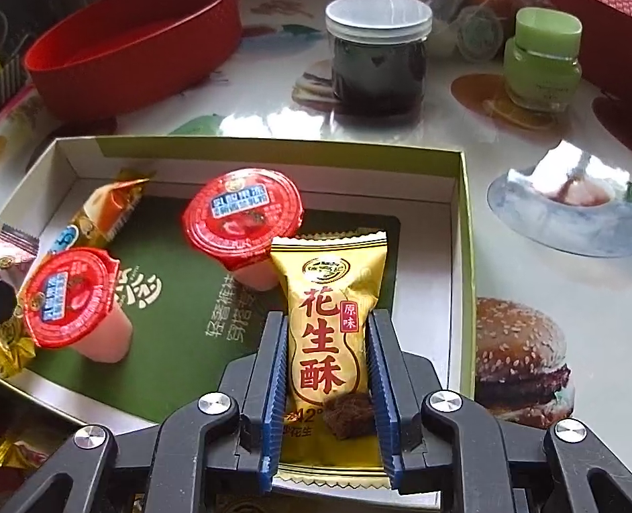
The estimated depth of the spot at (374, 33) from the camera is 0.215 m.
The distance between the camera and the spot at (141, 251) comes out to 0.203 m.
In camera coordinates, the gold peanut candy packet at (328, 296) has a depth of 0.115 m.
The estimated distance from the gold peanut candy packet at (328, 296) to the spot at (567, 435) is 0.073 m.
